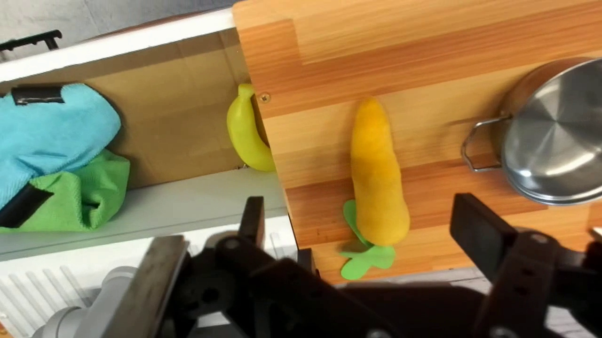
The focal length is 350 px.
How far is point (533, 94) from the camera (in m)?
0.207
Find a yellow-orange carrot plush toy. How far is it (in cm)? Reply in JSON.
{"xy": [380, 174], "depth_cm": 22.9}
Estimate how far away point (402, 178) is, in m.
0.266
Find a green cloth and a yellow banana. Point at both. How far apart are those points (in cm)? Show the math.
Green cloth: at (85, 197), depth ≈ 30.5 cm
Yellow banana: at (247, 131), depth ≈ 32.8 cm
Gap in the image plane ≈ 15.2 cm
Depth gap = 32.8 - 30.5 = 2.3 cm
Straight-line distance = sqrt(gap in the image plane^2 + depth gap^2) = sqrt(15.2^2 + 2.3^2) = 15.4 cm
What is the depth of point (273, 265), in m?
0.097
